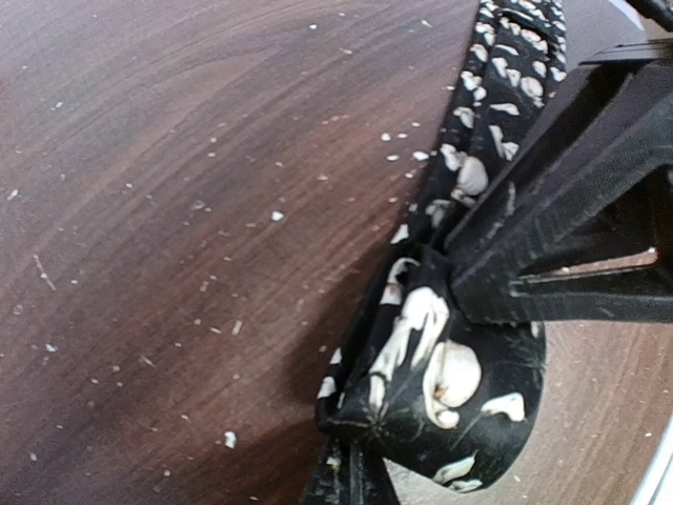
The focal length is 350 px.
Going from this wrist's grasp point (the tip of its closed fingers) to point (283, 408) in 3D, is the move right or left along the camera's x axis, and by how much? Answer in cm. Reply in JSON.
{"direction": "left", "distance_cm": 2.0}

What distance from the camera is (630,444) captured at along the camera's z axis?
0.358ft

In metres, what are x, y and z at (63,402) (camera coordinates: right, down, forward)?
(-0.092, 0.045, 0.083)

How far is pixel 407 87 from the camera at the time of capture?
0.15m

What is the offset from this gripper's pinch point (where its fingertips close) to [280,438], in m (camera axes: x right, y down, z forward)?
(-0.020, -0.001, 0.001)

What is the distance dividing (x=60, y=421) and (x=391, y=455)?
0.10 metres

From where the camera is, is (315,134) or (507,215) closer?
(507,215)

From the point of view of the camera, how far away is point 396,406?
0.234 feet

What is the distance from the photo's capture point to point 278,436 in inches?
3.70

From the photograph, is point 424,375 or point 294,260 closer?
point 424,375

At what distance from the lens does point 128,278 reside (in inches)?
3.95

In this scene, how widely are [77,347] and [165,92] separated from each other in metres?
0.11

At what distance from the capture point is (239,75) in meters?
0.13

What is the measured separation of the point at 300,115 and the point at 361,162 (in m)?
0.03

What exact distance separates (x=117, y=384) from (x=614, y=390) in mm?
190

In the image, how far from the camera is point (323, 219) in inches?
4.65

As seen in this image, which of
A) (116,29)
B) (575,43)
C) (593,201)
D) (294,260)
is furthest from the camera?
(575,43)

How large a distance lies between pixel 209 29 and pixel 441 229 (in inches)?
5.78

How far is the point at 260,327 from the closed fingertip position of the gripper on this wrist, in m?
0.04

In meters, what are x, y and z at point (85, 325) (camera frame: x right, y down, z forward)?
(-0.085, 0.021, 0.093)

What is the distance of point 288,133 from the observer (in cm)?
12.7

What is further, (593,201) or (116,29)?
(116,29)

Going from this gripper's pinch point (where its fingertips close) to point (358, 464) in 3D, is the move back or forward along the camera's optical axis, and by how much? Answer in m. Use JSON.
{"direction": "back", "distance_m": 0.021}

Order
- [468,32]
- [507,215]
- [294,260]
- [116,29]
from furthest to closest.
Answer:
1. [468,32]
2. [116,29]
3. [294,260]
4. [507,215]

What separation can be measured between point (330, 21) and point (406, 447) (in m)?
0.19

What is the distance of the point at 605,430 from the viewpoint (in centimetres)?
11.0

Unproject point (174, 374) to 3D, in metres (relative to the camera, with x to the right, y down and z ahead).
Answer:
(-0.052, 0.034, 0.094)
